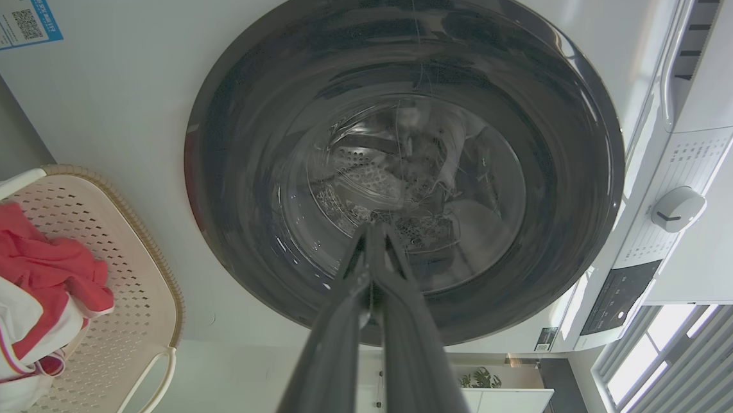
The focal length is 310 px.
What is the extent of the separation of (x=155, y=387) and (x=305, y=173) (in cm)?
36.5

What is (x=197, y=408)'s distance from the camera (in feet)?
2.439

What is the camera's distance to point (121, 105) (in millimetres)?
353

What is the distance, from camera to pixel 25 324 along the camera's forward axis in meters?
0.300

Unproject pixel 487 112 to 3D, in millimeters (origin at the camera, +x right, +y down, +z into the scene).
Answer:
(122, -94, 315)

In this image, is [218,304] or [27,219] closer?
[27,219]

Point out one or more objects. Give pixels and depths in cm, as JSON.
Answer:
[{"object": "basket", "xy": [131, 279], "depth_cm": 42.7}]

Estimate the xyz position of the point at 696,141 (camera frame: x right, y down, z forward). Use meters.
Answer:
(0.364, -0.073, 0.327)

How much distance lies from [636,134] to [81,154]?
0.650 m

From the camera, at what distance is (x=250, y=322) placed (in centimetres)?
53.7

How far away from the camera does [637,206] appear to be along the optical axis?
14.54 inches

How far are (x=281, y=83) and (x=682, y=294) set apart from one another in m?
0.705

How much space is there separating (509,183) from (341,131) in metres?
0.203

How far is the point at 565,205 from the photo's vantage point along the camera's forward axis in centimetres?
33.4

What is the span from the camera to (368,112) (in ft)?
1.158

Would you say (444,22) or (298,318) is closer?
(444,22)

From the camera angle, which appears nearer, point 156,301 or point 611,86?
point 611,86

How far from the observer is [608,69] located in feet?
0.922
